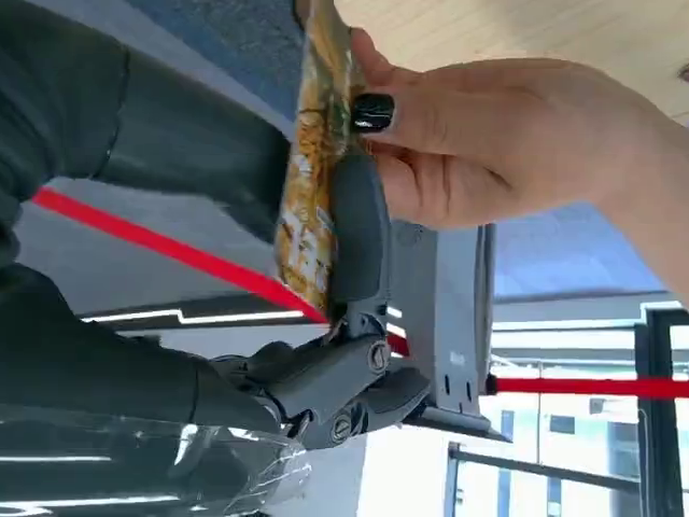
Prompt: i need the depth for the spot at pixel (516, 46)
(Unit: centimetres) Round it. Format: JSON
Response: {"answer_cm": 37}

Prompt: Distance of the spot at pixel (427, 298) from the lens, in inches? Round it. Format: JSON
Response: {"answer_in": 47}

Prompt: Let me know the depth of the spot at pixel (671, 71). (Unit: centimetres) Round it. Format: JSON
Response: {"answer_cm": 37}

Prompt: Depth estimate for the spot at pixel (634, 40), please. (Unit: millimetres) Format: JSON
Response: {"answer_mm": 348}

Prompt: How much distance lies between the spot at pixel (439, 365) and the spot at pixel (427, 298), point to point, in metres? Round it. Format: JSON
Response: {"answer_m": 0.17}

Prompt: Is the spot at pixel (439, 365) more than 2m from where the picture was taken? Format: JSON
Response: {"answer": false}

